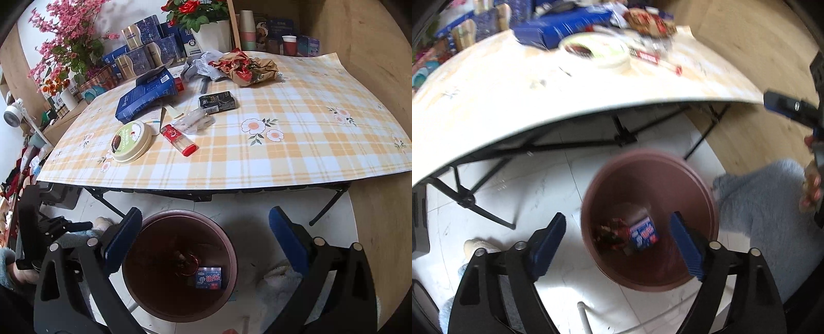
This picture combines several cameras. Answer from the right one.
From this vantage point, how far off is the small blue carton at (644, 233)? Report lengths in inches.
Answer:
Seen from the camera, the small blue carton at (644, 233) lies at a depth of 17.6 inches.
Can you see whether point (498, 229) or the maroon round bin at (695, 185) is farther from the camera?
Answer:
Of point (498, 229) and the maroon round bin at (695, 185), the one farther from the camera is point (498, 229).
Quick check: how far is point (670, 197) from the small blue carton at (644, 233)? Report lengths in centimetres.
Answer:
The estimated distance from the small blue carton at (644, 233) to point (670, 197) is 14.3 centimetres.
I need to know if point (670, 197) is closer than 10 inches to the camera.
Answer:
no
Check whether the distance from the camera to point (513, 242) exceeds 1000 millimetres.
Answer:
no
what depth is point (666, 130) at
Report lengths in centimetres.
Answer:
The distance from the camera to point (666, 130) is 82.4 centimetres.
